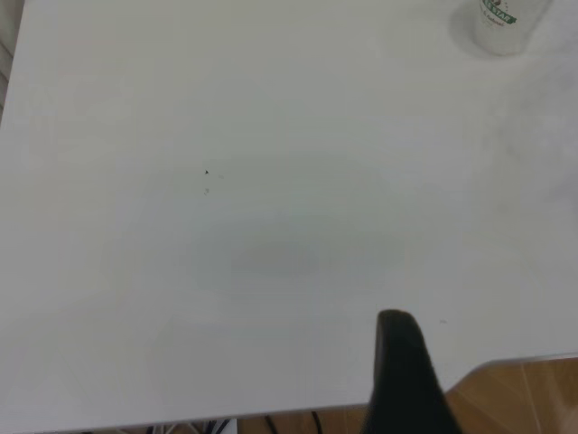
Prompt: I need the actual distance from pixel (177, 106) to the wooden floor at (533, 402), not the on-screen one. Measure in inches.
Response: 39.4

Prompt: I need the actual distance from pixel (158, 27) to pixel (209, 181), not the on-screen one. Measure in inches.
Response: 8.4

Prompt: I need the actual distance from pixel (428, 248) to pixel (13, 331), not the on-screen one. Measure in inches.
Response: 14.8

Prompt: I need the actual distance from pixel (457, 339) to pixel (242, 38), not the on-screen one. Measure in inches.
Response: 15.5

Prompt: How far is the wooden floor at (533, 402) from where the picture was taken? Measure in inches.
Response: 46.5

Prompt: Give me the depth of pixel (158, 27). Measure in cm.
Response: 63.5

